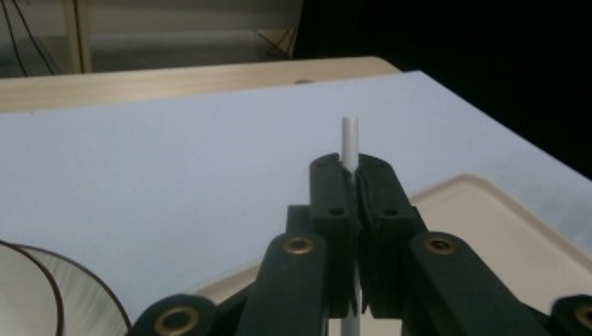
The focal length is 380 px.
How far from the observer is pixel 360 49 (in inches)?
58.88

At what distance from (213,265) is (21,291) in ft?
0.397

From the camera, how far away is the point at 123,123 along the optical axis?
1.209 ft

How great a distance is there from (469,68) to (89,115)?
3.536 ft

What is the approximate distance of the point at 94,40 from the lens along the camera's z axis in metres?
1.486

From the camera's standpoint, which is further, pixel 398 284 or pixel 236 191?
pixel 236 191

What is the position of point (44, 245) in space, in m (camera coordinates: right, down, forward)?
(-0.166, 0.051, 0.254)

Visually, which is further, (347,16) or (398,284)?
(347,16)

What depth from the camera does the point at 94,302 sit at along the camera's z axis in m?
0.209

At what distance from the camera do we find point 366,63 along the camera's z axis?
0.718m

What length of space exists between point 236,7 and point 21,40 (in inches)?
32.60

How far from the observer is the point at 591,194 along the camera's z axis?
489 millimetres

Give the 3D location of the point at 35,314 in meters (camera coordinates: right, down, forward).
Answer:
(-0.113, 0.063, 0.167)

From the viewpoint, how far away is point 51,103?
15.65 inches

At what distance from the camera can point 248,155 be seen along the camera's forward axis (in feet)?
1.243

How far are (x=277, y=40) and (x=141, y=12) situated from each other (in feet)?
3.451

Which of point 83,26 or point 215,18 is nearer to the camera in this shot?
point 83,26

